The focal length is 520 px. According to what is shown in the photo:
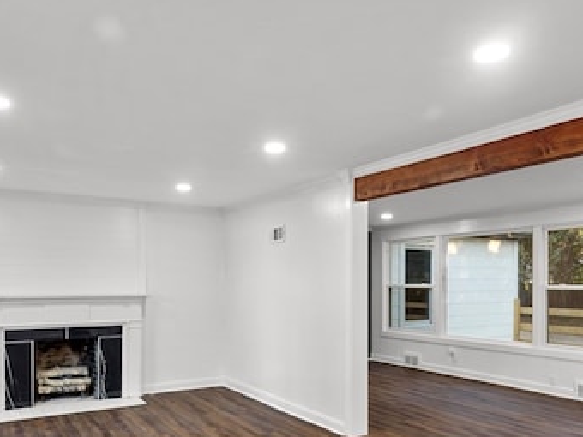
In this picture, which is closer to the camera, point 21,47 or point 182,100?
point 21,47

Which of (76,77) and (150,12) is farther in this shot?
(76,77)

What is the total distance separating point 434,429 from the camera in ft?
15.8

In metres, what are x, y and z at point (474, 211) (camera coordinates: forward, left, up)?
(7.20, -2.45, 0.07)

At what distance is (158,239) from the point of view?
6535 millimetres

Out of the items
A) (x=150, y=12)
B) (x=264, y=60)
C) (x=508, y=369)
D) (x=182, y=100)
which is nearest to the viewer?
(x=150, y=12)

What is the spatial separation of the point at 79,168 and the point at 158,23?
9.53 ft

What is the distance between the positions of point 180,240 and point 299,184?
2.11m

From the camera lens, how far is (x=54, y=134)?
363 cm

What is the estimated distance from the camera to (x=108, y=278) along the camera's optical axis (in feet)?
20.3

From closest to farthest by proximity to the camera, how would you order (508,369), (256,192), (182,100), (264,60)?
(264,60), (182,100), (256,192), (508,369)

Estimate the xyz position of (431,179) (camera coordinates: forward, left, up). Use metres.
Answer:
(4.03, -1.04, 0.28)

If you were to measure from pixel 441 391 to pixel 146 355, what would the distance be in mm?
3737

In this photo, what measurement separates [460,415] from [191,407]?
2.89 m

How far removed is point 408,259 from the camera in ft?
28.9

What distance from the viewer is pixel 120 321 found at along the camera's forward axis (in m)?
6.04

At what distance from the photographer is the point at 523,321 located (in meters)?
7.10

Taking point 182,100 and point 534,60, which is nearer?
point 534,60

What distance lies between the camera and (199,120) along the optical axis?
11.0 ft

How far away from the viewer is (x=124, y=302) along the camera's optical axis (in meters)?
6.10

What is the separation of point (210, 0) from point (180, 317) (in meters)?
5.17

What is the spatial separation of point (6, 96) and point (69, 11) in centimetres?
115

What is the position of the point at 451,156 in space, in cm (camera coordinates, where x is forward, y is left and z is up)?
(385, -114, 43)
